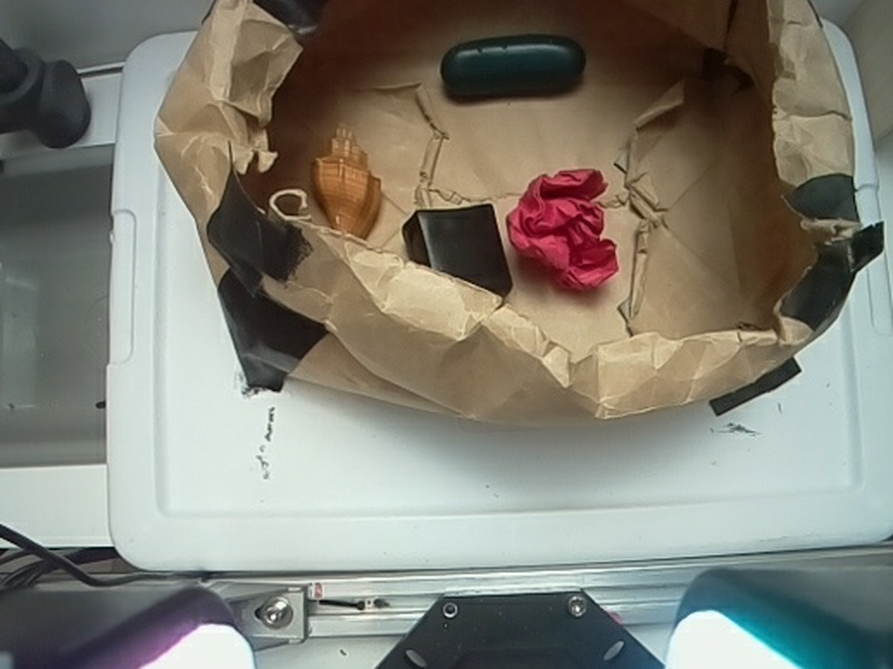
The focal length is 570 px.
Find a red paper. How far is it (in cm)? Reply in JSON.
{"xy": [566, 228], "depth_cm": 26.3}
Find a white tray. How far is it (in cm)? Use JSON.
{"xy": [504, 483], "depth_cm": 28.4}
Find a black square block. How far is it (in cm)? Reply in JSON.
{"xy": [461, 238], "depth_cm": 27.2}
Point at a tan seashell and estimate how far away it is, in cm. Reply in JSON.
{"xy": [343, 185], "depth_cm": 27.8}
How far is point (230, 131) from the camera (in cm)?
19.6
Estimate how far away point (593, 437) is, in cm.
28.5
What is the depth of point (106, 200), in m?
0.301
